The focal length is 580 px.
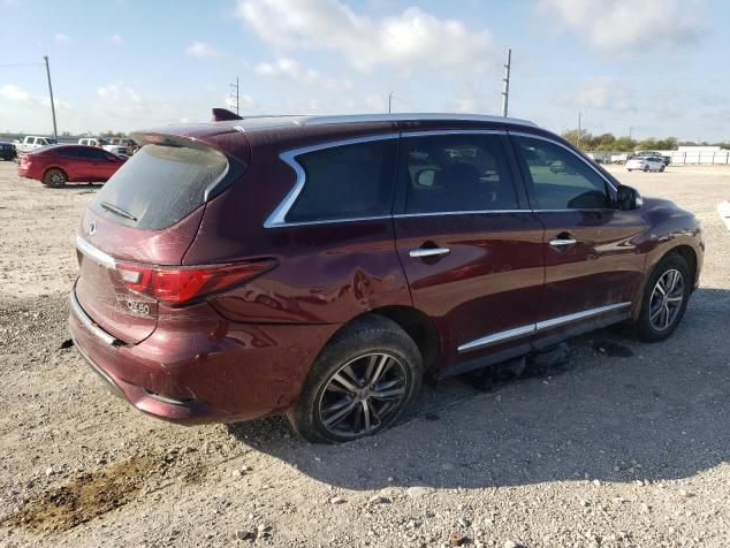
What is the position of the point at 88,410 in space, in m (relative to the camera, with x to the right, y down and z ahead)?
(-1.78, 0.88, 3.72)

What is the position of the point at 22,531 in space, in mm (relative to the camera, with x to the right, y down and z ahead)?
(-1574, 1182, 2653)

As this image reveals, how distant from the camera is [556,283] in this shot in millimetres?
4069

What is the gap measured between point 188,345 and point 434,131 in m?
1.97

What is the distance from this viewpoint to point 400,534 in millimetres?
2672

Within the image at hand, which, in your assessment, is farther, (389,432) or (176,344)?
(389,432)

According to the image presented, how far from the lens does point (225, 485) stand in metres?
3.02

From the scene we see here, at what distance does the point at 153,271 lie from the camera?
8.86 feet

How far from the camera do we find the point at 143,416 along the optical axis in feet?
12.1

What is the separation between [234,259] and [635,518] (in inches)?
90.3

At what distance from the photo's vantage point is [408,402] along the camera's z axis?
11.7 feet

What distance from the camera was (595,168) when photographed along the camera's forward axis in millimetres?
4500

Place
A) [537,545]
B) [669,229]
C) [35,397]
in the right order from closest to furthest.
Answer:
[537,545] < [35,397] < [669,229]

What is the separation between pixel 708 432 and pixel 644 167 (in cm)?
4998

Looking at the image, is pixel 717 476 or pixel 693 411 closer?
pixel 717 476

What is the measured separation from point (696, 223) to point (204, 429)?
4.59 metres

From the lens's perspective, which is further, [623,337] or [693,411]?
[623,337]

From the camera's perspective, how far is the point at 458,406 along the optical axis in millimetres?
3880

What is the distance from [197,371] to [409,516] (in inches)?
48.5

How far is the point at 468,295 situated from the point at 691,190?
80.5ft

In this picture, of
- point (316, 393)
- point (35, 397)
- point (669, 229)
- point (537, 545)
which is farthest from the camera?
point (669, 229)

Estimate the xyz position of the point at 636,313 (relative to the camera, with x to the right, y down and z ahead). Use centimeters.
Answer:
(228, 33, 488)

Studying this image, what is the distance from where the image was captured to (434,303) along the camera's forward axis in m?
3.40
